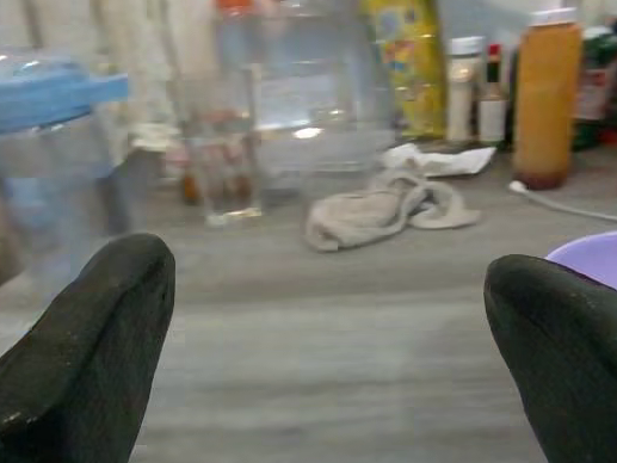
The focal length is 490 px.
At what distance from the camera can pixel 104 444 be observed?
0.067 m

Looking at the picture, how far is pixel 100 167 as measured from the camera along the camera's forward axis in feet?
1.081

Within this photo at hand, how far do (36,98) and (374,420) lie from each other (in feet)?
0.902

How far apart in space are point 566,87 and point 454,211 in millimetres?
160

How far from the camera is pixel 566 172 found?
48.8 centimetres

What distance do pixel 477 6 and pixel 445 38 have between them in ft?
0.192

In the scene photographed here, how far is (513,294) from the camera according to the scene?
0.302 feet

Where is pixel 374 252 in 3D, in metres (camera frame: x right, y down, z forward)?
(0.053, 0.017, 0.396)

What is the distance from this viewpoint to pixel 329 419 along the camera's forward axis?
0.773ft

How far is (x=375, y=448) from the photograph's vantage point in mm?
218

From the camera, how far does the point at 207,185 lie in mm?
497

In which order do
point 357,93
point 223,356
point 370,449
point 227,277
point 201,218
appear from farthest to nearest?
point 357,93, point 201,218, point 227,277, point 223,356, point 370,449

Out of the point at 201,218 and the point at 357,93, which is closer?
the point at 201,218

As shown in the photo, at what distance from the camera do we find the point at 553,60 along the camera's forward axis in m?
0.449

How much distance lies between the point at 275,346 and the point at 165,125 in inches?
23.89

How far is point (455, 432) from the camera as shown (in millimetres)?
223

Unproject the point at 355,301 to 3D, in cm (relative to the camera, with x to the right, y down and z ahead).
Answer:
(3.2, 4.8, 33.2)

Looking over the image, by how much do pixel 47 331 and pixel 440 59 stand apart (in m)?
0.663

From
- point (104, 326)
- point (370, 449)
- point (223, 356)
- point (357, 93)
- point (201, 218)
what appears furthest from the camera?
point (357, 93)

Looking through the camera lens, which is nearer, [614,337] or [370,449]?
[614,337]

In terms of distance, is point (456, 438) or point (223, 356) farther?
point (223, 356)

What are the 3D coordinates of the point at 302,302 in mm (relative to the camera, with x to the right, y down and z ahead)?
(-4, 49, 335)
